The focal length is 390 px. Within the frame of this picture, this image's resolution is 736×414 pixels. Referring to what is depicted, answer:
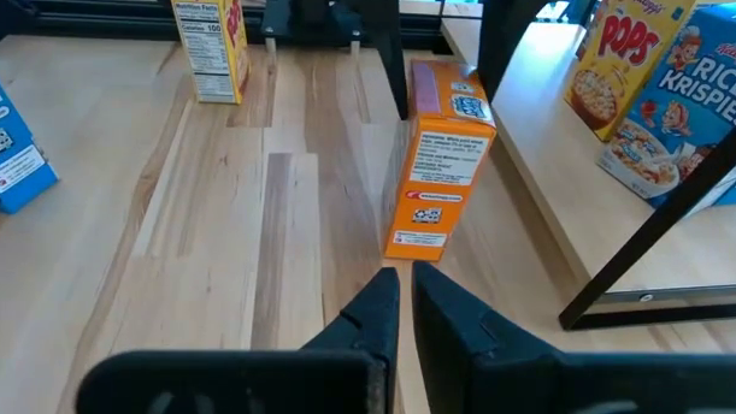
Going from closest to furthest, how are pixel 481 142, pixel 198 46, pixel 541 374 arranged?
pixel 541 374 → pixel 481 142 → pixel 198 46

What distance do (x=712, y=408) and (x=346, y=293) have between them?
239 millimetres

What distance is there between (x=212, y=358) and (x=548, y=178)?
1.013 ft

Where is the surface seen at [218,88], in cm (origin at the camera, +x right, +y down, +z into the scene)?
(-15.0, -11.9, 39.2)

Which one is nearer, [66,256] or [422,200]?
[422,200]

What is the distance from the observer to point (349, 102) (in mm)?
431

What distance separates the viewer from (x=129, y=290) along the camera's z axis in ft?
0.830

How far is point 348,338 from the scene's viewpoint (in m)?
0.063

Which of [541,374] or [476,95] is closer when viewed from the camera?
[541,374]

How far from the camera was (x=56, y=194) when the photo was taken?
302mm

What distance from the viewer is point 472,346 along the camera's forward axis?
0.201 feet

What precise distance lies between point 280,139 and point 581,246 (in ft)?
0.889

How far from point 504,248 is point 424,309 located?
24.2 centimetres

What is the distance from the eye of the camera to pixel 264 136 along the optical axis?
37.7 cm

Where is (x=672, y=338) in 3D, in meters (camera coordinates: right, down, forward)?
(0.209, 0.090, 0.264)

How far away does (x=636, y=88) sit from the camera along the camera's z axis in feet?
0.984

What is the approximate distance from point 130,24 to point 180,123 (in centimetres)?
20.2

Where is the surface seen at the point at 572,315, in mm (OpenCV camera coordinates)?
(134, 71, 253)

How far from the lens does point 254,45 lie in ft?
1.648

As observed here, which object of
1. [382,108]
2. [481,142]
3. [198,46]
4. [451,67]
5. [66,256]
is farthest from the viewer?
[382,108]

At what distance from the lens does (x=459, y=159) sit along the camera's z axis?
22.0 cm

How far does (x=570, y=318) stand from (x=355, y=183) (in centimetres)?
19.3

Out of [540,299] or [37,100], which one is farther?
[37,100]
